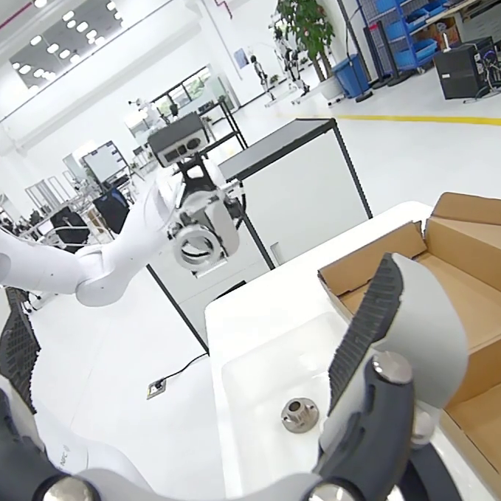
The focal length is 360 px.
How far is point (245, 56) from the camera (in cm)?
591.9
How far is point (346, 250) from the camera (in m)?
0.835
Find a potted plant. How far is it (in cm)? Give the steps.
Location: (306, 19)
Opposite edges: (295, 37), (326, 17)
Size in pixels = sqrt((326 - 295)^2 + (37 - 17)^2) = 37 px
Actual size ≈ 43.6 cm
Depth = focal length * actual size / size in pixels = 360 * 43.6 / 37 = 424.2 cm
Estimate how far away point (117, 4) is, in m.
5.796
